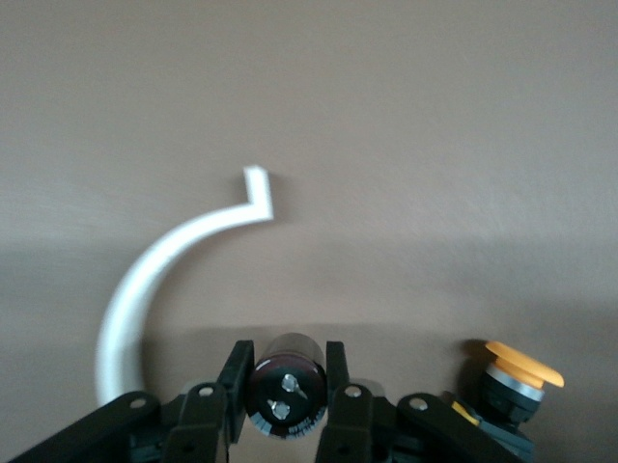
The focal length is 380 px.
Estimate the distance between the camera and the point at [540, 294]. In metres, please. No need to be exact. About 0.22 m
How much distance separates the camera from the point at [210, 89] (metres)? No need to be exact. About 0.20 m
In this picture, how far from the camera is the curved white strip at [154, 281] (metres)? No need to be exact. About 0.18 m
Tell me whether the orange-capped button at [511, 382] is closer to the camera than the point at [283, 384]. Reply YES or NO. NO
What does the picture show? A black gripper holds a dark round object between its fingers, with a curved white strip and an orange-topped part lying on a plain greyish-beige surface.
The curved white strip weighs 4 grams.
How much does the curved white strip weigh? The curved white strip weighs 4 grams.
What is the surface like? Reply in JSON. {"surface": "plain, smooth", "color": "greyish beige"}
